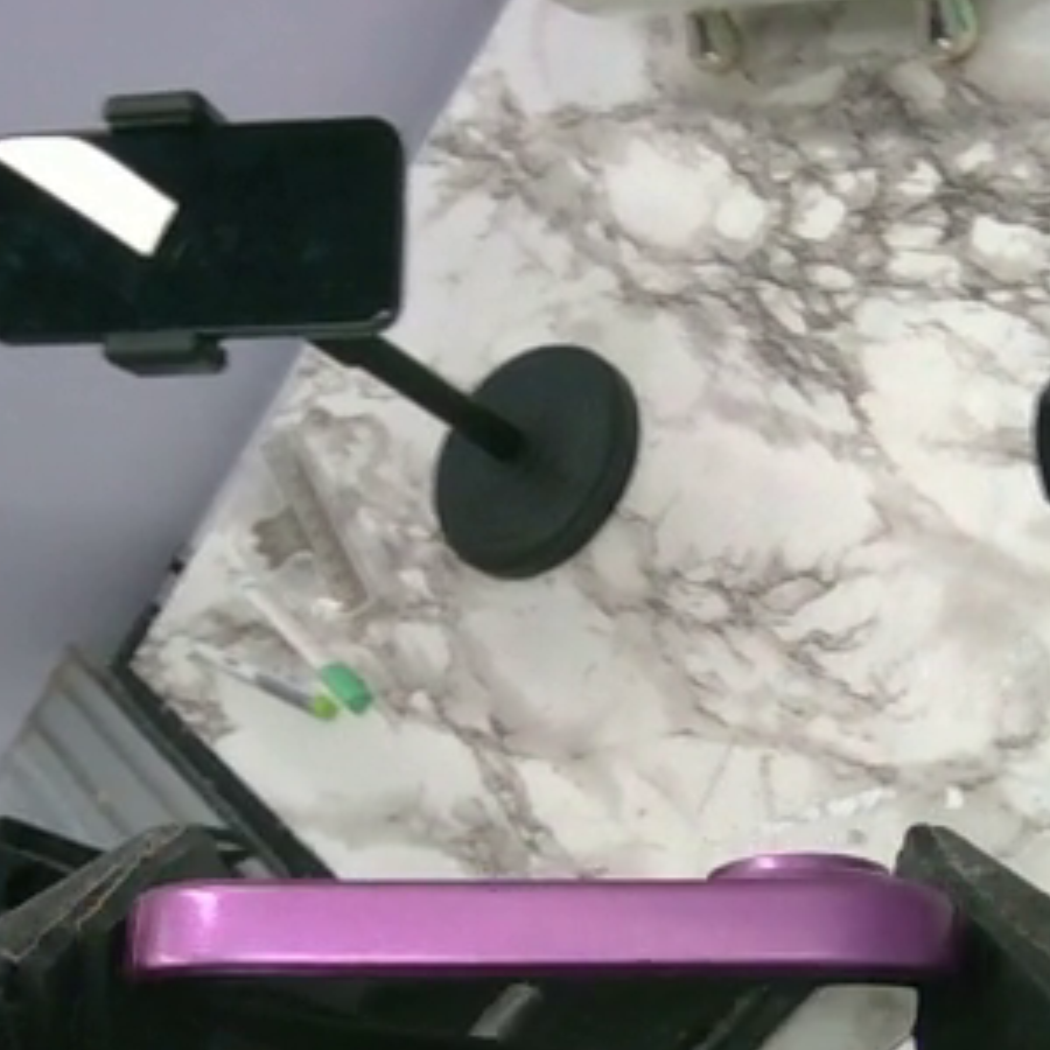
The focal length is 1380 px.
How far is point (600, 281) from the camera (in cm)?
65.0
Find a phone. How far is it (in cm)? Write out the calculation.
Position in the image: (218, 229)
Edges: (187, 127), (194, 330)
Span in the image = sqrt((194 - 187)^2 + (330 - 127)^2) = 203 px
Physical span ≈ 6.7 cm
Depth = focal length * physical span / span in the image = 1380 * 6.7 / 203 = 45.5 cm
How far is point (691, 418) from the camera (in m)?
0.589
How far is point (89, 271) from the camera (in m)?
0.446
